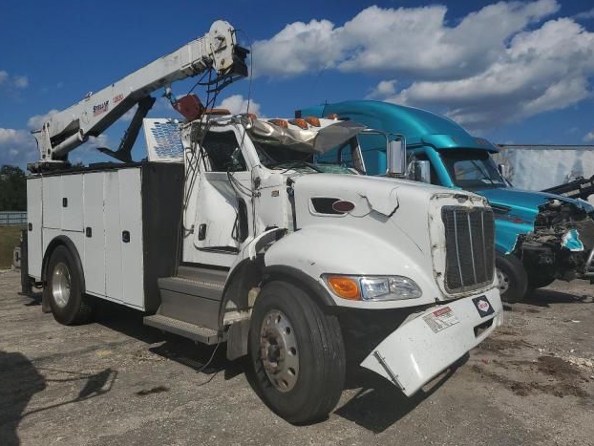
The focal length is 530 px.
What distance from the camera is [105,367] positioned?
5.56 metres

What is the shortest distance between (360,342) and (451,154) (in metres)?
5.69

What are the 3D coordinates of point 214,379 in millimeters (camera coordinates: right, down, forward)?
(-798, 1512, 5135)

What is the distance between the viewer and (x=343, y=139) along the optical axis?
19.1 ft

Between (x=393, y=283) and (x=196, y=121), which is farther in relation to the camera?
(x=196, y=121)

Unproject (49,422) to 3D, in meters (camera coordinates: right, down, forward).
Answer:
(-1.96, 1.58, 4.20)

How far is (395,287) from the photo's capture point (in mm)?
3836

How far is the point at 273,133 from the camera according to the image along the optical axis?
533 centimetres

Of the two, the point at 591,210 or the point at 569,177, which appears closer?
the point at 591,210

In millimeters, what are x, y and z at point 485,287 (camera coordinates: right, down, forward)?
(1642, 565, 4641)

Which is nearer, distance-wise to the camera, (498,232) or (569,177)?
(498,232)

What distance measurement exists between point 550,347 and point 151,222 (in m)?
4.83

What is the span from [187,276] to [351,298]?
8.39 feet

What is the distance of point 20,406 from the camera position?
4.55 metres

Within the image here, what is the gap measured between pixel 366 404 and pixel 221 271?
1959mm

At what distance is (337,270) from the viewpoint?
380 cm

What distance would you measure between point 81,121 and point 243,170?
14.2ft

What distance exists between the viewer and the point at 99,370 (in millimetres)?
5473

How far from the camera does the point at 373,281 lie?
12.3 ft

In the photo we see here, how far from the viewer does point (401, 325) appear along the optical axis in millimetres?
3810

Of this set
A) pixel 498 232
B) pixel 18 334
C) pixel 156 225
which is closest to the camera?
pixel 156 225

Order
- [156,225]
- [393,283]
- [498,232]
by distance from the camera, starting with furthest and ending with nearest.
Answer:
[498,232]
[156,225]
[393,283]

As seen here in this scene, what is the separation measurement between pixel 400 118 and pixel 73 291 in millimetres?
6094
